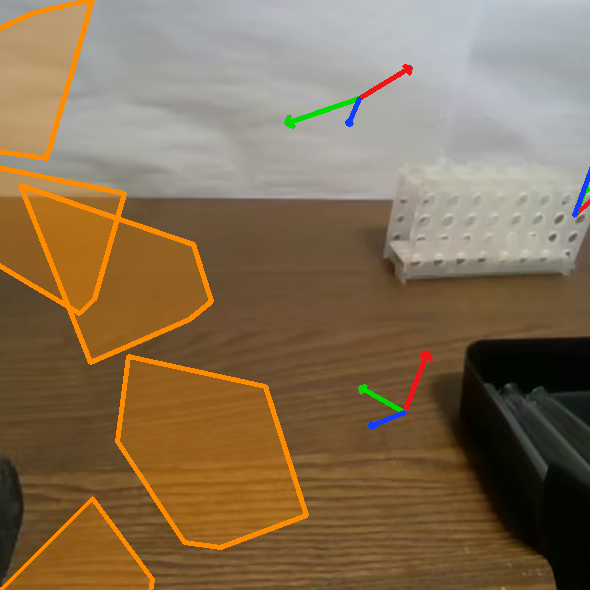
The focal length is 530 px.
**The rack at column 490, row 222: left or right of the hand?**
right

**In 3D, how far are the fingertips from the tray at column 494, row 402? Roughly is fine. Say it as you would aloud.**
twenty-three centimetres

